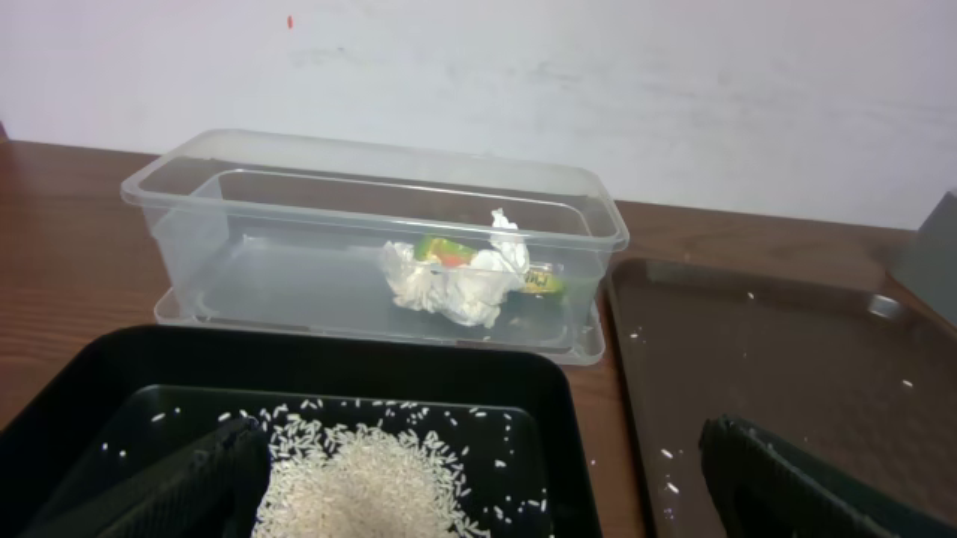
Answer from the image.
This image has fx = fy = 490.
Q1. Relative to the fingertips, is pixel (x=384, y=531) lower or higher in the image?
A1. lower

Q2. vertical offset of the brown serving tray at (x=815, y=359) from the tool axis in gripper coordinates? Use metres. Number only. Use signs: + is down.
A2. 0.164

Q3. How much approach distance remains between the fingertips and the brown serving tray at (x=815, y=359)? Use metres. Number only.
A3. 0.248

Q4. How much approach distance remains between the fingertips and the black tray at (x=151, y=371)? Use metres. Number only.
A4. 0.166

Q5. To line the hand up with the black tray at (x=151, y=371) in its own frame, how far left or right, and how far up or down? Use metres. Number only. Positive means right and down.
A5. [-0.202, 0.114]

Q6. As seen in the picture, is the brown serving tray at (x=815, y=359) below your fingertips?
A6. no

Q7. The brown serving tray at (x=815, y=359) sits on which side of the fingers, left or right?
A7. right

